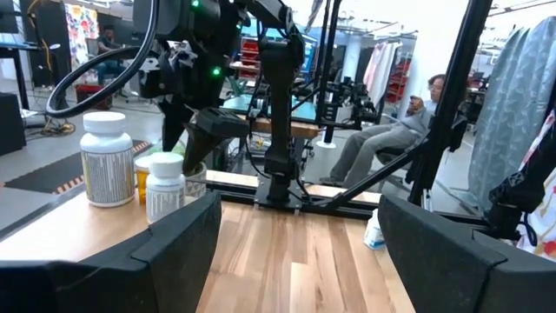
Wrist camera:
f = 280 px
The camera's distance to the person seen at x=395, y=143 is greater than its distance to the large white bottle seen at x=106, y=156 by eighty-nine inches.
Straight-line distance, the person seen at x=395, y=143 to the spot at x=369, y=110: thirty-eight inches.
From the look of it, the spot at x=285, y=180 is twenty-nine inches from the camera.
Between the spot at x=145, y=130 and the large white bottle seen at x=106, y=156, the distance is one hundred forty-nine inches.
